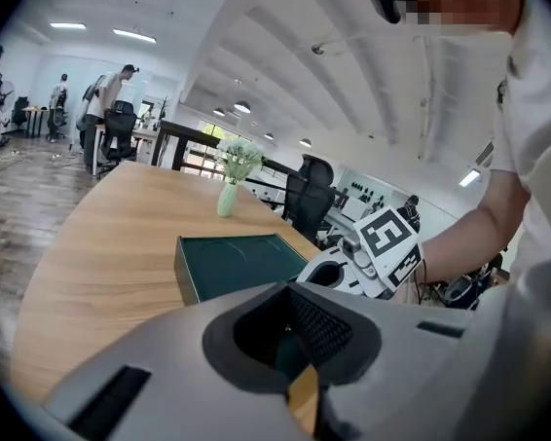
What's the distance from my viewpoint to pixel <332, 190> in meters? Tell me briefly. I'd estimate 0.89m.
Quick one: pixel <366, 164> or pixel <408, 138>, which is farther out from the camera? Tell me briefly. I think pixel <366, 164>.
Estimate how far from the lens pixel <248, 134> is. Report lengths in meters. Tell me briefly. About 5.92m.
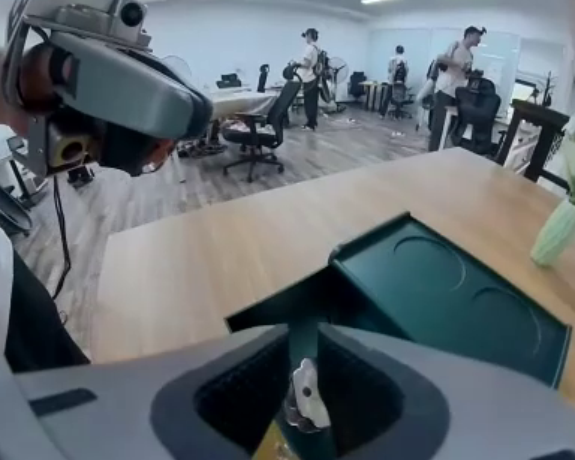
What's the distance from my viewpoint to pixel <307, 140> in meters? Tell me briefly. I'd estimate 3.31m.
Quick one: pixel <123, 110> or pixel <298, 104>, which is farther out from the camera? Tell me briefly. I think pixel <298, 104>.
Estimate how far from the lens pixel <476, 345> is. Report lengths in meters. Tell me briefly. About 0.14m.
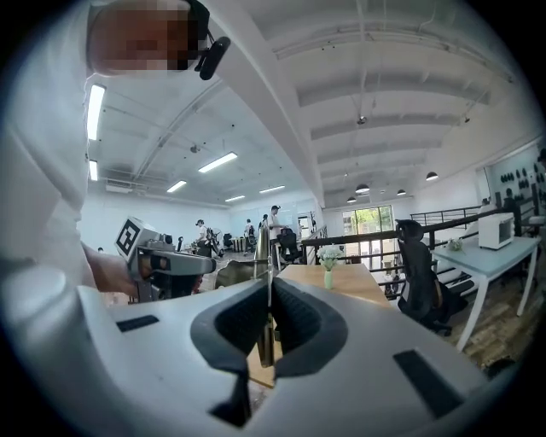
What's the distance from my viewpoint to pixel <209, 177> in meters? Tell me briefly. I'd estimate 4.95m.
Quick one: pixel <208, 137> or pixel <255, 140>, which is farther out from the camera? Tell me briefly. I think pixel <255, 140>.
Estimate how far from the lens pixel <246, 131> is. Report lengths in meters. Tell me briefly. About 2.88m.
